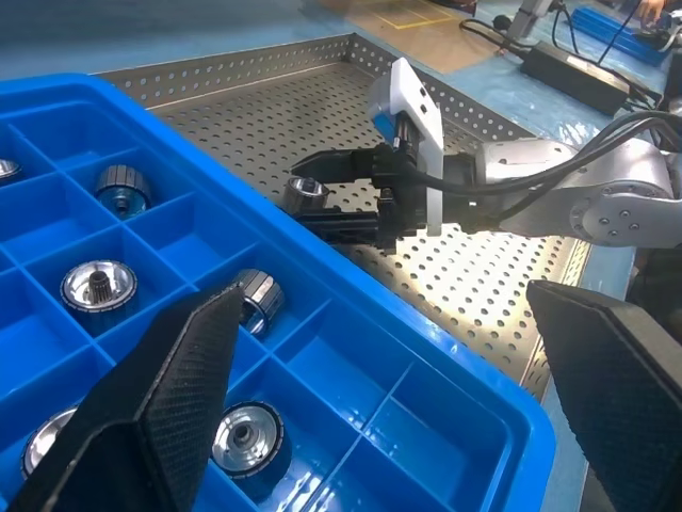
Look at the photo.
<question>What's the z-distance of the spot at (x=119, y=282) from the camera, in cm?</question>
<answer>21.7</answer>
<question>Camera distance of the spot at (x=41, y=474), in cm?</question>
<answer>5.2</answer>
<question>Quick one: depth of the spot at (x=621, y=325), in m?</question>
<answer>0.071</answer>
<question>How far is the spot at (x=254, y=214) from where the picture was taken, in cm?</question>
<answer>24.4</answer>
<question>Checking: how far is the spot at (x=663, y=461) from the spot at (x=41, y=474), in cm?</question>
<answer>8.6</answer>
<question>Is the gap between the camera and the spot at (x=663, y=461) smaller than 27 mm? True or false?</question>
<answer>False</answer>
